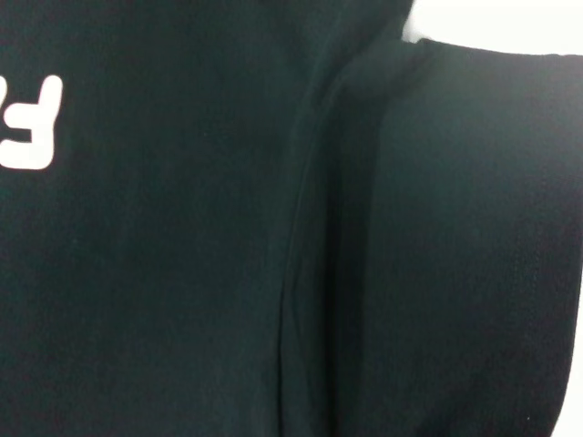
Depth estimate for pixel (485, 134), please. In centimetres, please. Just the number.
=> 20.1
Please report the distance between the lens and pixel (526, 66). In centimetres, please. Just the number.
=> 19.9
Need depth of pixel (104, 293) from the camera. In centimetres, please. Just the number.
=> 24.8
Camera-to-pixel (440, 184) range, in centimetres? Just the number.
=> 20.5
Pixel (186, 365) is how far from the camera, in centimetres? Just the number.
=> 23.1
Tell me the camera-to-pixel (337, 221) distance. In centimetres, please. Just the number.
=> 21.3
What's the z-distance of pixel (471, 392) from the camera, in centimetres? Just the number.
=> 19.3
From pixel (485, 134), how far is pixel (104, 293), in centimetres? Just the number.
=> 17.4
